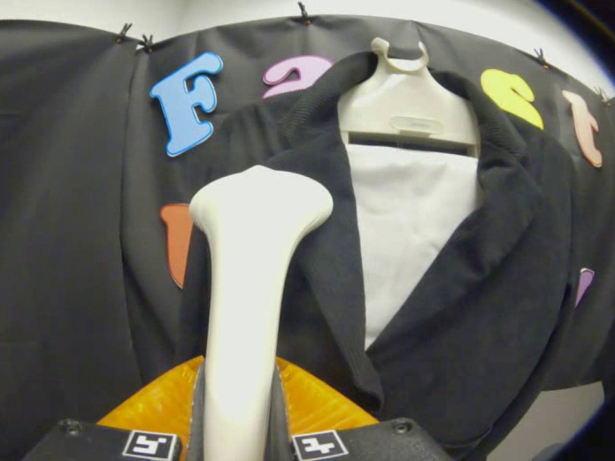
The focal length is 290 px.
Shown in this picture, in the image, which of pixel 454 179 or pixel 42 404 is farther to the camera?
pixel 42 404

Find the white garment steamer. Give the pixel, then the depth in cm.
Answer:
[248,294], 12.5 cm

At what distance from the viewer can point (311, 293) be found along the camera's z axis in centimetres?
21.4

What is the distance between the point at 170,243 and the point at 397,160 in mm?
655

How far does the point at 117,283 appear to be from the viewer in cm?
66.9

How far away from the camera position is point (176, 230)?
0.690 meters

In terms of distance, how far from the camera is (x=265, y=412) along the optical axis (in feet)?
0.312

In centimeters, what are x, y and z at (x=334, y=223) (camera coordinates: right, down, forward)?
(2.1, -0.6, 21.6)

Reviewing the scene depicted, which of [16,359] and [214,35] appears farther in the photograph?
[214,35]

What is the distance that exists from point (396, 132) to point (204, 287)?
256 millimetres

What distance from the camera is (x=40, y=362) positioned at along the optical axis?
17.88 inches

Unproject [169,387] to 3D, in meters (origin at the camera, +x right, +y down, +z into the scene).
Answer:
(-0.054, 0.075, 0.091)

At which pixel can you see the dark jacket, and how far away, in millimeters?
(465, 313), 198 millimeters

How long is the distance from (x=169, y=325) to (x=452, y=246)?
765mm

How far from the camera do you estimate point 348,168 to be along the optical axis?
22.4cm

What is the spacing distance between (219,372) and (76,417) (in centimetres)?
106.9

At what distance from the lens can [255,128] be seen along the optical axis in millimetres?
253

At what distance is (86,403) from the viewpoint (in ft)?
1.818
